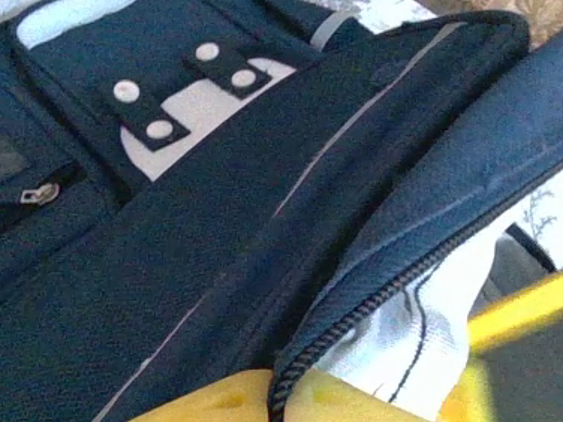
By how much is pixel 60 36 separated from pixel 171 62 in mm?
70

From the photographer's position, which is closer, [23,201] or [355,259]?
[355,259]

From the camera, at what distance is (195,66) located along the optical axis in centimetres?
35.3

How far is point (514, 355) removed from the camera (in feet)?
0.585

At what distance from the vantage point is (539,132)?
0.112 m

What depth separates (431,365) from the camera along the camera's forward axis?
0.358 ft

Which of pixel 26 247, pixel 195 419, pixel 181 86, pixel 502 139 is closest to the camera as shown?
pixel 195 419

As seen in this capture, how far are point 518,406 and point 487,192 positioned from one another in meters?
0.106

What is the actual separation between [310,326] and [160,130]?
259mm

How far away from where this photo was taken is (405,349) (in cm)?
10.5

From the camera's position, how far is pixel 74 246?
289mm

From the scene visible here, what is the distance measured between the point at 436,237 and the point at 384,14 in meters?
0.491

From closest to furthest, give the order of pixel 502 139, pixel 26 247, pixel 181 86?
1. pixel 502 139
2. pixel 26 247
3. pixel 181 86

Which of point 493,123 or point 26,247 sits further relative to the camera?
point 26,247

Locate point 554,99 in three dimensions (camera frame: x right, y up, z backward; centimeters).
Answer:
(5.6, 2.3, -11.9)

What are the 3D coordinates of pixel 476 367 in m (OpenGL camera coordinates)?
(0.061, -0.049, -0.185)

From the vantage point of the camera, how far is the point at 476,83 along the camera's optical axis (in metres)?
0.132

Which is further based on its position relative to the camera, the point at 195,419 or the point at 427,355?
the point at 427,355

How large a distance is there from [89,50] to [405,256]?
0.313m

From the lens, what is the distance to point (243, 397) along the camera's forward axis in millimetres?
82

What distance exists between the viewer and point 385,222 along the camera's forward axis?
9.7cm

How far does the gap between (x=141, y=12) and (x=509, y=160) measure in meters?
0.326

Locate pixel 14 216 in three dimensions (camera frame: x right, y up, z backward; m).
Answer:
(-0.135, -0.003, -0.290)
